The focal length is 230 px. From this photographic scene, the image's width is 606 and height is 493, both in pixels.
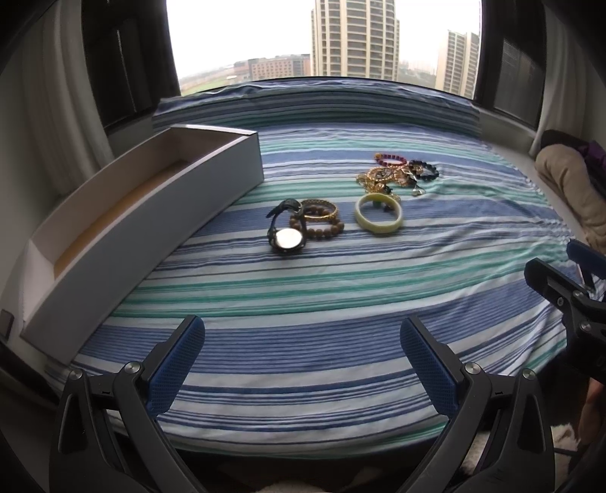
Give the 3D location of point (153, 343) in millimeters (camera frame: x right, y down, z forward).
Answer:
(-169, 107, 214)

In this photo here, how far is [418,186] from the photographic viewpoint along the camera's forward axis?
1.277 feet

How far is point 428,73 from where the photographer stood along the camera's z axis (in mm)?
633

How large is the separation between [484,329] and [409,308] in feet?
0.349

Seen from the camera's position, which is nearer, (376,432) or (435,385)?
(435,385)

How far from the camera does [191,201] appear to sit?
0.984 feet

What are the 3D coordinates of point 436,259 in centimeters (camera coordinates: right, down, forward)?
(18.2, 1.2, 27.8)

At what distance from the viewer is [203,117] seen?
587mm

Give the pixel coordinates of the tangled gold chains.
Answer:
(383, 177)

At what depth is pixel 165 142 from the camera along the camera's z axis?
46.0 centimetres

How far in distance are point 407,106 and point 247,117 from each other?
50.6 centimetres

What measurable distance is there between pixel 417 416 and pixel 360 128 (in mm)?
666

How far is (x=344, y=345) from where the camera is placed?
21.5 centimetres

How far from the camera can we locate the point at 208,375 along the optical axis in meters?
0.195

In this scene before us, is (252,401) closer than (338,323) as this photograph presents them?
Yes

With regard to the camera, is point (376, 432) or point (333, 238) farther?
point (333, 238)

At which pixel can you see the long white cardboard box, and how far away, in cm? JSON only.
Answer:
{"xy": [125, 224], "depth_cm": 22.3}

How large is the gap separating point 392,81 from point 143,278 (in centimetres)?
93.1

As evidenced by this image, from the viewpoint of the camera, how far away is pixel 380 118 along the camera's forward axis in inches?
24.56
